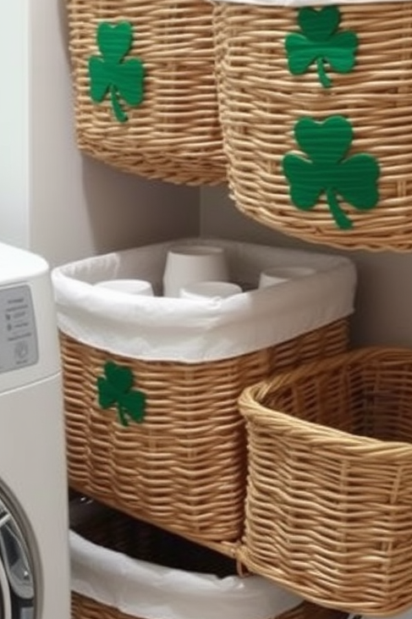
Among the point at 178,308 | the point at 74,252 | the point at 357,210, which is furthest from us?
the point at 74,252

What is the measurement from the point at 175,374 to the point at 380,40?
536 millimetres

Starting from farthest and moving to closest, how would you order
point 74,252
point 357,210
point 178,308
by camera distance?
point 74,252, point 178,308, point 357,210

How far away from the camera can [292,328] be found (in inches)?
65.0

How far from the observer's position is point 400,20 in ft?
4.16

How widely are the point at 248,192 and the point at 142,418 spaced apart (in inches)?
14.9

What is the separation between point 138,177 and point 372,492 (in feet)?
2.47

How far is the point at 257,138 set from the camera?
4.53ft

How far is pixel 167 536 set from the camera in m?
2.01

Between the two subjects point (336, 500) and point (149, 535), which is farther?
point (149, 535)

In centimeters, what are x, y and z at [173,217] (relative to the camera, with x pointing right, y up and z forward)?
(-6, 16, 205)

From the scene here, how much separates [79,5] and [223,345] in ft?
1.77

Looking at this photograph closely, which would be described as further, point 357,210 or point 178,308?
point 178,308

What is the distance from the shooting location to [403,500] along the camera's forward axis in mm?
1424

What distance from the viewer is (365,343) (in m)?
1.89

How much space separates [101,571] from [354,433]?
42cm

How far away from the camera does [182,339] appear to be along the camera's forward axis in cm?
157

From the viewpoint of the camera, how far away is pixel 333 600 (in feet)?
4.83

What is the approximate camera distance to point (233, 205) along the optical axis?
2034 millimetres

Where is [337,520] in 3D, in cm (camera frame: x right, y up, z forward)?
(15, -25, 144)

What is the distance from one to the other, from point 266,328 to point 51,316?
30 centimetres

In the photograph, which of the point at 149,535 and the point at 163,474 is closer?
the point at 163,474

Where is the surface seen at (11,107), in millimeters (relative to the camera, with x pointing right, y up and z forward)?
(-293, 303, 1823)
